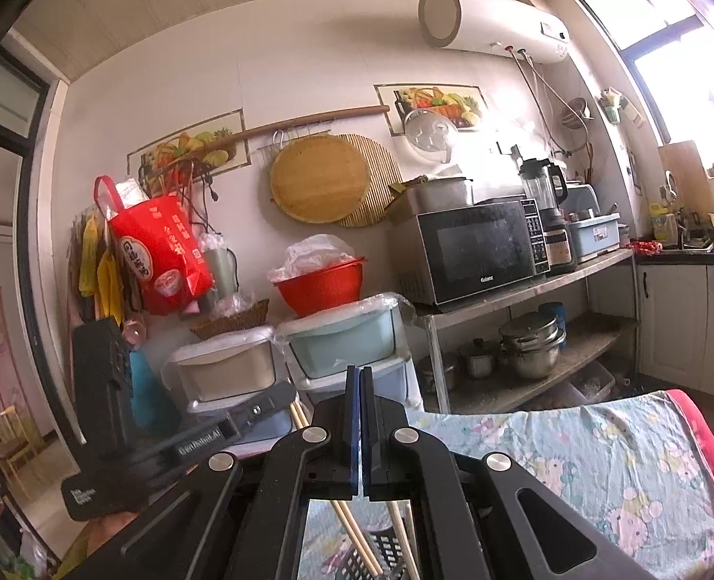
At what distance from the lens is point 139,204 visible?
0.748 meters

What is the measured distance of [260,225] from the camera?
3.460ft

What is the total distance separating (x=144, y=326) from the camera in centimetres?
93.6

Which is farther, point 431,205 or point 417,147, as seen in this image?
point 417,147

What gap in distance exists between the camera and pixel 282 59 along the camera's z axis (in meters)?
1.047

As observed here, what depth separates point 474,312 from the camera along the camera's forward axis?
0.782 m

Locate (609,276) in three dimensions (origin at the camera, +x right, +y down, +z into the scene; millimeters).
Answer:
(1302, -87, 1118)

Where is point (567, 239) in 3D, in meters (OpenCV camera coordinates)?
(0.754, -0.190, 0.860)

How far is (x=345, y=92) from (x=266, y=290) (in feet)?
2.986

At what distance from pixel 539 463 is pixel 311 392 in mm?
583

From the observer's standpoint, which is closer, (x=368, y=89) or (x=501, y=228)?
(x=501, y=228)

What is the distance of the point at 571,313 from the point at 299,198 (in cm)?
145.4

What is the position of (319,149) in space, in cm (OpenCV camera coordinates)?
(-14.5, -54.6, 105.3)

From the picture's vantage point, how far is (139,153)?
966mm

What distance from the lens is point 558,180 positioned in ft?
2.911

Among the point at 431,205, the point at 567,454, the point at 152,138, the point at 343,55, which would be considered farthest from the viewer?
the point at 343,55

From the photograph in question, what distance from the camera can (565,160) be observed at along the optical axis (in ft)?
4.165

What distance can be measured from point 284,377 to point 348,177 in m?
0.741

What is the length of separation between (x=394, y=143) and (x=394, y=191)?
1.288ft

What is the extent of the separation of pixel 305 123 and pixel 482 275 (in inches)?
35.10

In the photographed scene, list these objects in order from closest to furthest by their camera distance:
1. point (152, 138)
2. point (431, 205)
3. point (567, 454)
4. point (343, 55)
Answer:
1. point (567, 454)
2. point (431, 205)
3. point (152, 138)
4. point (343, 55)

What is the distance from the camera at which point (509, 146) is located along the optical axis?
4.005ft

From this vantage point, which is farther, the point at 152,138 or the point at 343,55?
the point at 343,55
